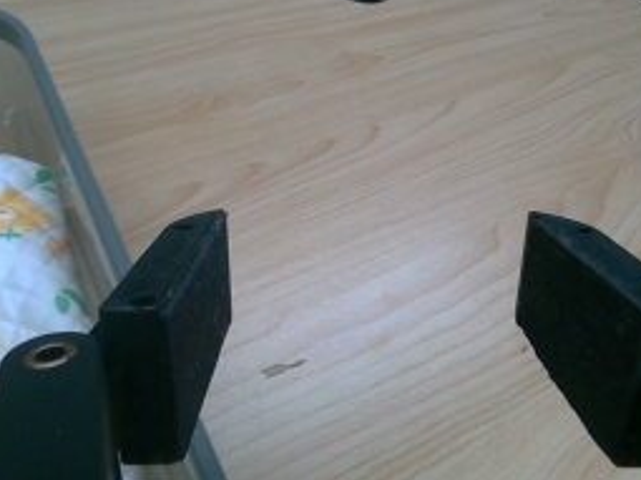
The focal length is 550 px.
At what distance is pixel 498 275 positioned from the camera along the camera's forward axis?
279 millimetres

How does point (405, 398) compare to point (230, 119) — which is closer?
point (405, 398)

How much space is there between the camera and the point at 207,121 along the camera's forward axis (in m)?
0.32

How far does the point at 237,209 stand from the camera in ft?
0.94

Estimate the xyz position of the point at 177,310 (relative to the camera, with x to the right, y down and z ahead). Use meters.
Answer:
(-0.019, 0.009, 0.072)

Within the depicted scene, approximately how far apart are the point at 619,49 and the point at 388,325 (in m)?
0.34

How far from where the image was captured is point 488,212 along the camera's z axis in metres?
0.30

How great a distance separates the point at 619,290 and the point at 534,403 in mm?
185

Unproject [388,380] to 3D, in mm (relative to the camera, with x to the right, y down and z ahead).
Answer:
(29, 61, 238)

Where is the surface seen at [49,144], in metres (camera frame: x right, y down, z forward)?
(-0.113, -0.040, 0.225)

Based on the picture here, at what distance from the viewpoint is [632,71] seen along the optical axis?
0.42 m

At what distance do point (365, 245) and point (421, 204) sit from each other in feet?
0.15

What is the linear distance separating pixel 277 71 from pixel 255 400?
22.3cm

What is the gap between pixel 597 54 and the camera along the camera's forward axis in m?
0.42

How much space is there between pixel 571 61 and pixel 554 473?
31.7 cm

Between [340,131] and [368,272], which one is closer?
[368,272]

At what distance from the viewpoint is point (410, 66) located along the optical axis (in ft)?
1.26

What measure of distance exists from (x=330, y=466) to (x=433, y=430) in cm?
4.6

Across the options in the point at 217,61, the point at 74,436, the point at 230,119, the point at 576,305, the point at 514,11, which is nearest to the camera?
the point at 74,436

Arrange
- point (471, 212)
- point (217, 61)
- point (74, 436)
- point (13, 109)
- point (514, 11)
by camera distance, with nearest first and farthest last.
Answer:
point (74, 436)
point (13, 109)
point (471, 212)
point (217, 61)
point (514, 11)

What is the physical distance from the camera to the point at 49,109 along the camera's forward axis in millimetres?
188

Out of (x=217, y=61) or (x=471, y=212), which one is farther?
(x=217, y=61)

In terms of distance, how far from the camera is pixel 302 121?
0.33 meters
